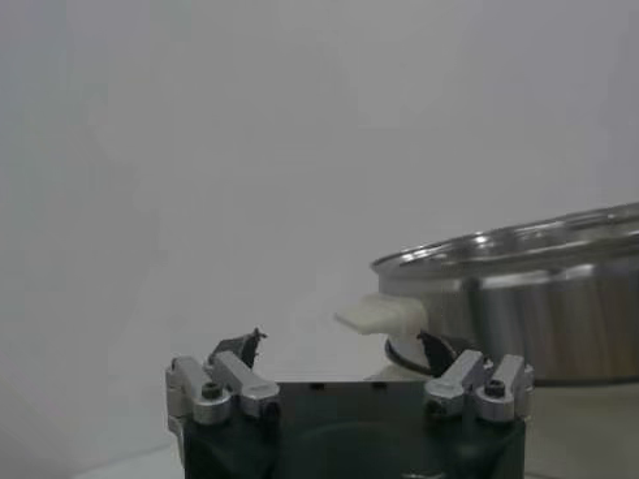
How much is the distance from point 184,327 to point 318,107, in m? Leave out the unit. 0.387
How much distance lies between point 296,72 and point 158,108, point to point, in m? Leave out the unit. 0.211
How distant is point 210,126 from point 276,177, in m? Leave out the unit. 0.121
Looking at this photo, what's the depth of point 318,107, in m? Leave out the unit. 0.660
Let me know the depth of point 158,108. (Unit: m) Leave out the unit. 0.610
How far from the camera would you say point 125,393 is, in m? Leave out the unit. 0.611
